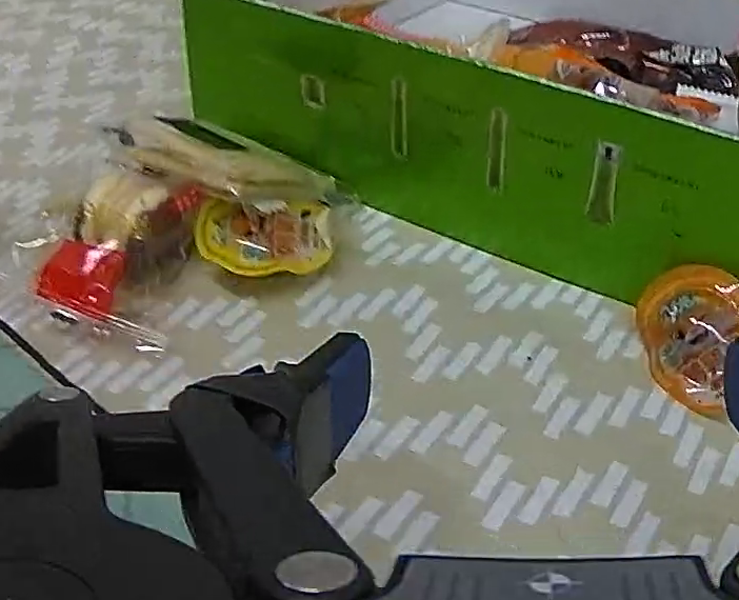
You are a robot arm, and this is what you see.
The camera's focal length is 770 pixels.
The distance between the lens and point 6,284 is 259 millimetres.
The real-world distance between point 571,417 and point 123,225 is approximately 145 millimetres.
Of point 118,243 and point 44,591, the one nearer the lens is point 44,591.
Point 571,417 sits 210 millimetres from the camera.
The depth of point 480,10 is 445 millimetres.
